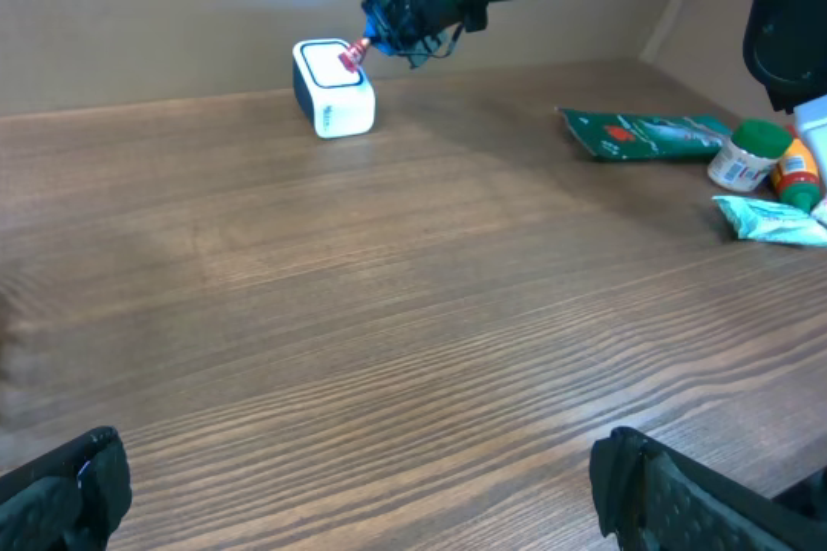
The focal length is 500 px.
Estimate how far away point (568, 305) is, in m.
0.514
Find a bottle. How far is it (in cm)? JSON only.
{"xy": [752, 152], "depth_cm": 66.4}
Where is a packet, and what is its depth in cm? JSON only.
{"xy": [766, 221], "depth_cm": 61.0}
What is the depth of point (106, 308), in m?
0.448
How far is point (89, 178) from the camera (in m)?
0.569
